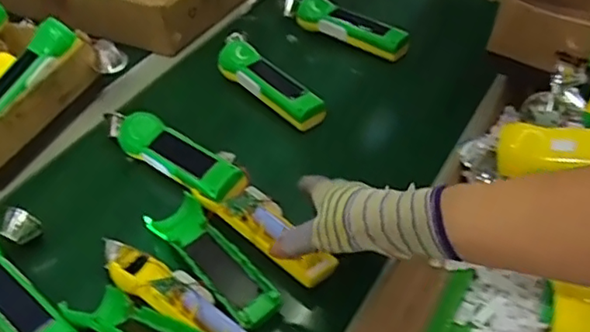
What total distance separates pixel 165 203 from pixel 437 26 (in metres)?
0.681

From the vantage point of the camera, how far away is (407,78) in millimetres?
1205

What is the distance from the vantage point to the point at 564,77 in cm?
58.8

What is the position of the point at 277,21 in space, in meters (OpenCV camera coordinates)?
(-0.028, -0.233, 0.956)

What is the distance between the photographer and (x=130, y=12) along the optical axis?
83.1 cm

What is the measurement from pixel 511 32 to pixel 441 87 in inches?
22.72

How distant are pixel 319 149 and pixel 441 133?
384 mm

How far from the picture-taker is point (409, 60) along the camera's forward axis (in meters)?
1.179

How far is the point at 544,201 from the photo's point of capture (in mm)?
359

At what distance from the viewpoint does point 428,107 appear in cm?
123.6

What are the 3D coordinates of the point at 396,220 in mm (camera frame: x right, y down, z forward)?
(73, 40, 430)

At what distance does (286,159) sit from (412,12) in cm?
37.1

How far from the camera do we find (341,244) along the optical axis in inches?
17.83

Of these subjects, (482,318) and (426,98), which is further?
(426,98)

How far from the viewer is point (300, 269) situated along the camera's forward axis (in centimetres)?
54.6

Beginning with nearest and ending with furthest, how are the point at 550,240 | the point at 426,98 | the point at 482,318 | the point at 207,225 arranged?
the point at 550,240, the point at 482,318, the point at 207,225, the point at 426,98

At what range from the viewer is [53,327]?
0.493 meters

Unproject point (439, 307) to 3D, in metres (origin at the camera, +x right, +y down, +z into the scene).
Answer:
(0.123, 0.121, 0.505)

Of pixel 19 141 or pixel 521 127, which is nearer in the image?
pixel 521 127

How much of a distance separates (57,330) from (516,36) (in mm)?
526

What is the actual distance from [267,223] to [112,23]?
1.513 ft

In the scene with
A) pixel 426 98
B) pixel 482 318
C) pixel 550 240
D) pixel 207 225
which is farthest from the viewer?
pixel 426 98

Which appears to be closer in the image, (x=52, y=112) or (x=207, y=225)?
(x=207, y=225)
